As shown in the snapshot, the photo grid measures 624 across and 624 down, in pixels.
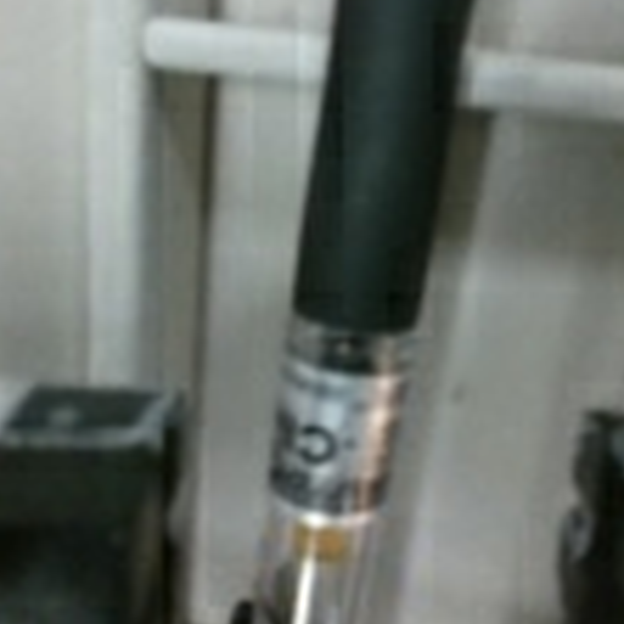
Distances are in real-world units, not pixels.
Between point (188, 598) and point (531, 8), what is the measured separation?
0.086m

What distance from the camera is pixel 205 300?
0.103 metres

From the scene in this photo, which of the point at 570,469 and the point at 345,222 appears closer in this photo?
the point at 345,222

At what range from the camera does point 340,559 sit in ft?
0.259

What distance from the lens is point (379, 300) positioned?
0.071m

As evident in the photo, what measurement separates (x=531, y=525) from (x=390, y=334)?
4.4 centimetres

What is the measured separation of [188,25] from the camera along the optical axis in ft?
0.255

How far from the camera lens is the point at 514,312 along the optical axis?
9.5cm

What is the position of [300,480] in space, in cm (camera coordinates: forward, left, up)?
(7.6, 0.1, -1.5)

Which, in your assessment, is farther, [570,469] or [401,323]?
[570,469]

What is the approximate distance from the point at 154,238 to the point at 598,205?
0.047m

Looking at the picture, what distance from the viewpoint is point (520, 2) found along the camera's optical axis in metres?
0.086

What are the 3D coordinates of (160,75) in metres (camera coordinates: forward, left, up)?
(0.082, 0.014, 0.022)

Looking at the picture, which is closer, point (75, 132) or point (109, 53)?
point (109, 53)

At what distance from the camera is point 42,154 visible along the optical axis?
102 millimetres

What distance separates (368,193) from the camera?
0.067 m

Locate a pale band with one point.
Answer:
(334, 441)
